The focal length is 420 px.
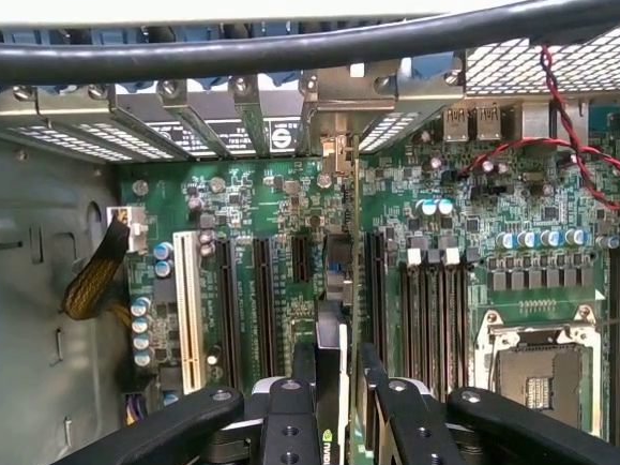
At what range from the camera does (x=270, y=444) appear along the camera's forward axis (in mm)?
81

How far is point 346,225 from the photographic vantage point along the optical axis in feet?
0.773

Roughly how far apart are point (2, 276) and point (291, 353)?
14.4 cm

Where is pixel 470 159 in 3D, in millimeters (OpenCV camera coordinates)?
(89, -41, 237)

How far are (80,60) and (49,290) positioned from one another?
125 mm

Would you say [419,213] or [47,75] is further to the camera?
[419,213]

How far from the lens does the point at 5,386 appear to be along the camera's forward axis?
13.8 centimetres

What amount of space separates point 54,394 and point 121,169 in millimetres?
117

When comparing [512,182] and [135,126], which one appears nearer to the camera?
[135,126]

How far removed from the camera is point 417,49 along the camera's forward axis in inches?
3.26

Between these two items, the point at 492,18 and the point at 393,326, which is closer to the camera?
the point at 492,18

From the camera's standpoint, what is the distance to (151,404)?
0.216 meters

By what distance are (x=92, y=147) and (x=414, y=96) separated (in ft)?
0.414

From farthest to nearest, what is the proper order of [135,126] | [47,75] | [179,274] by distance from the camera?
[179,274], [135,126], [47,75]

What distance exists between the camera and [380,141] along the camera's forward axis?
0.640 feet

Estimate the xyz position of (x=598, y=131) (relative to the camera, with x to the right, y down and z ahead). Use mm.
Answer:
(161, -57, 238)

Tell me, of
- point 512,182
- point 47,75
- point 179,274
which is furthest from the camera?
point 512,182

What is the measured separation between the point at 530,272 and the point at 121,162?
23.2cm

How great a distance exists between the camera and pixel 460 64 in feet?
0.408

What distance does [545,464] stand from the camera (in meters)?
0.084

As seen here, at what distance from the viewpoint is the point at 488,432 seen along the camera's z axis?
0.096m

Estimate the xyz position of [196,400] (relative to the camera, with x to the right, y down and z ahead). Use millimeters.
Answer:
(-28, 41, 101)

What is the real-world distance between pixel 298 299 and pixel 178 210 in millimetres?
82
